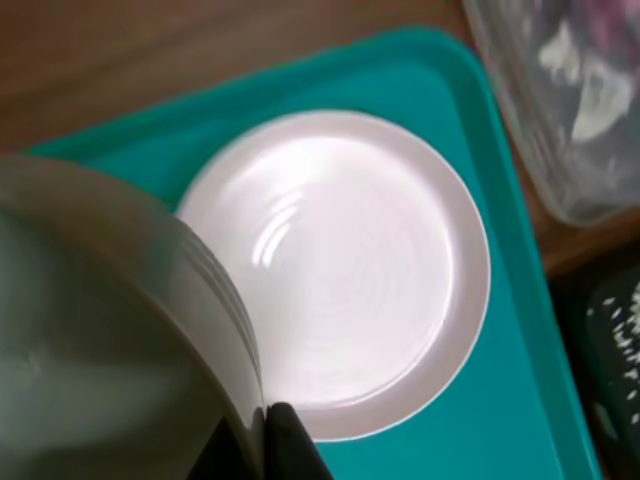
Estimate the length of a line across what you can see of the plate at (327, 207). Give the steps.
Actual span: about 18.5 cm
Edge pixels: (282, 117), (420, 409)
Span in pixels = sqrt((420 - 282)^2 + (409 - 117)^2) = 323 px
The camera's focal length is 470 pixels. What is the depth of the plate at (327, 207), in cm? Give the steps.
Depth = focal length * actual span / span in pixels = 470 * 18.5 / 323 = 26.9 cm
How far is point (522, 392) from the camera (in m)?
0.297
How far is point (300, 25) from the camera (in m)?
0.270
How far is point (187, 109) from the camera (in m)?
0.255
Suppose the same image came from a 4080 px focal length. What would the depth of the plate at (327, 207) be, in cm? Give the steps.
Depth = focal length * actual span / span in pixels = 4080 * 18.5 / 323 = 233.7 cm
